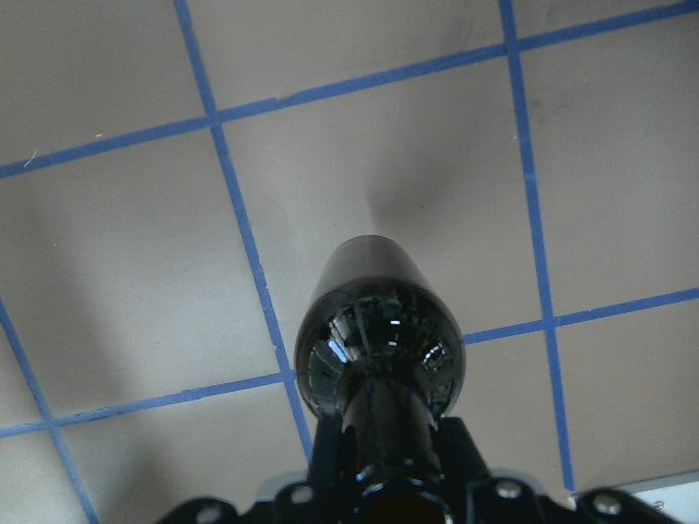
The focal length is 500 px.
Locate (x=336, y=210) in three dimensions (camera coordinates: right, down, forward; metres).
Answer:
(-0.016, -0.041, 0.429)

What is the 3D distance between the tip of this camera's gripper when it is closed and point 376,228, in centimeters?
28.6

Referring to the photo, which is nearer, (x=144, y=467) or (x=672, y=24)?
(x=672, y=24)

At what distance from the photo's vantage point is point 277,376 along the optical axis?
473mm

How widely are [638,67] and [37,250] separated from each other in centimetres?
52.4

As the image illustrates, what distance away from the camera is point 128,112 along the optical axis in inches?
16.08

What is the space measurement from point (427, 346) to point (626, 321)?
33.8 centimetres

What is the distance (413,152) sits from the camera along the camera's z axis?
0.42 m

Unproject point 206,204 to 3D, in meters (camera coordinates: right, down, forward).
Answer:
(-0.127, -0.046, 0.429)

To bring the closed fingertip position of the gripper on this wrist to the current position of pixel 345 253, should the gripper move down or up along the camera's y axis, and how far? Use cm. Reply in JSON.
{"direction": "up", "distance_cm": 6.3}

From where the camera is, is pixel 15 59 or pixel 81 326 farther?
pixel 81 326

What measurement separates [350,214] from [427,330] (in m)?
0.24

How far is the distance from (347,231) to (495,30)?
0.20 meters

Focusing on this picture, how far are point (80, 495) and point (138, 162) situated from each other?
349mm

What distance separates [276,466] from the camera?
500 millimetres

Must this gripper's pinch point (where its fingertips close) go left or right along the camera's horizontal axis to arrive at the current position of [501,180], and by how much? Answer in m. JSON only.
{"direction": "right", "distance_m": 0.111}

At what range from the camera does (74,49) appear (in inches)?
15.57

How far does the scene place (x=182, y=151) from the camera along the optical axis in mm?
416

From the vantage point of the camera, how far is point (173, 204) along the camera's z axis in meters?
0.43

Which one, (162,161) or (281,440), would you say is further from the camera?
(281,440)

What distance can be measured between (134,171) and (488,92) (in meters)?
0.30

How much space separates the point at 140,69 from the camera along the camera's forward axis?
39.9 cm

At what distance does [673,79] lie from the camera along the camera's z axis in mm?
399

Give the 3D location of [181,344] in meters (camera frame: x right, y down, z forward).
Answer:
(-0.160, 0.079, 0.464)

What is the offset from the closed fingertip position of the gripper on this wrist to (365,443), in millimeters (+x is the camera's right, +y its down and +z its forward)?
(-8, -11, -27)

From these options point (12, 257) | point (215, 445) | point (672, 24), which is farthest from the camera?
point (215, 445)

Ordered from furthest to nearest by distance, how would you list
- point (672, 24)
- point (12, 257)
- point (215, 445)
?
point (215, 445)
point (12, 257)
point (672, 24)
